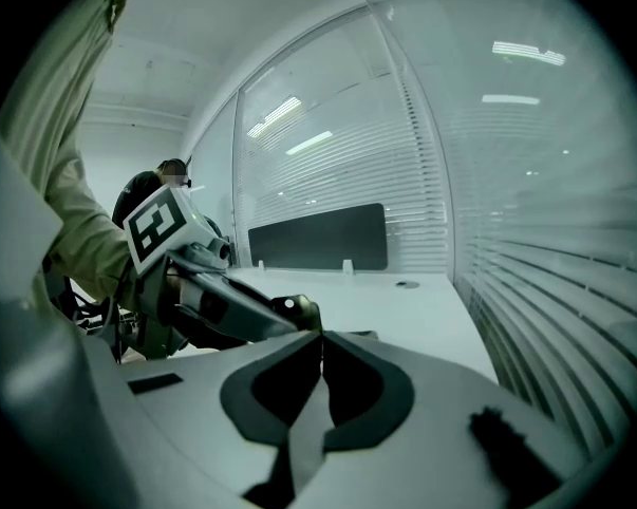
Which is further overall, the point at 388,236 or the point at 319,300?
the point at 388,236

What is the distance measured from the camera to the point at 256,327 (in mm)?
122

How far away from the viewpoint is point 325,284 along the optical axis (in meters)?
0.540

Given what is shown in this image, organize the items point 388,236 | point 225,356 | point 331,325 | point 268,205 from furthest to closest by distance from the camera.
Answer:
point 268,205 → point 388,236 → point 331,325 → point 225,356

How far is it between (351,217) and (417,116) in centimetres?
47.5

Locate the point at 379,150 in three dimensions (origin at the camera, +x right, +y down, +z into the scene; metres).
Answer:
(0.235, -0.402, 0.523)

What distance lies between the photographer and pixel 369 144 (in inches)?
21.23

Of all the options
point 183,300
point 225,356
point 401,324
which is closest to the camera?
point 225,356

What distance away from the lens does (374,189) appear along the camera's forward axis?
0.565 meters

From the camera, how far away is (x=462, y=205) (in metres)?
0.383

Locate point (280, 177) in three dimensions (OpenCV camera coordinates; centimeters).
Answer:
(-21.5, -42.7, 82.7)

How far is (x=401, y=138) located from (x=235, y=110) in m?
1.492

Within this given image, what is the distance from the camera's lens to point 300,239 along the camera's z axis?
2.501 ft

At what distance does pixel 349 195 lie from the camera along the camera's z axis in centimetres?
62.6

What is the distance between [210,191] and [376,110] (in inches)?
64.29

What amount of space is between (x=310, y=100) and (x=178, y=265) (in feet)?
3.234

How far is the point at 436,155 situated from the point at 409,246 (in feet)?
1.118

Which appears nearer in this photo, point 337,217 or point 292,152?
point 337,217

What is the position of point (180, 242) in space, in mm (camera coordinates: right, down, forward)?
(-112, -9, 106)

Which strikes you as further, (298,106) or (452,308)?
(298,106)

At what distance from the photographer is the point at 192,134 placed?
72.39 inches

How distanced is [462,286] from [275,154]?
107.9 cm

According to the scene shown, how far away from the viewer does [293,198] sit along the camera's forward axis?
794 mm
